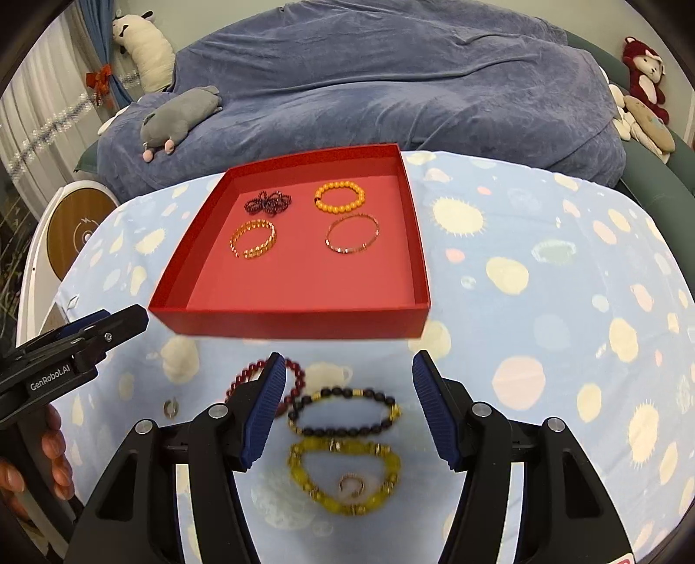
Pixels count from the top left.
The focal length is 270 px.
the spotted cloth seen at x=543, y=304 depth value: 20.3 cm
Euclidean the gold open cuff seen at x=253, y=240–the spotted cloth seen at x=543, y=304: 31.6 cm
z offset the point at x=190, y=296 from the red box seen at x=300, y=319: 7.5 cm
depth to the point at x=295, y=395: 18.9 cm
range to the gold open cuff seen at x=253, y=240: 29.8 cm
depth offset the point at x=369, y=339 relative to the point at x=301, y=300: -3.4 cm
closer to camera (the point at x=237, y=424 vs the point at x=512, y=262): The point at x=237, y=424
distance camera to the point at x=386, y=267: 24.9 cm
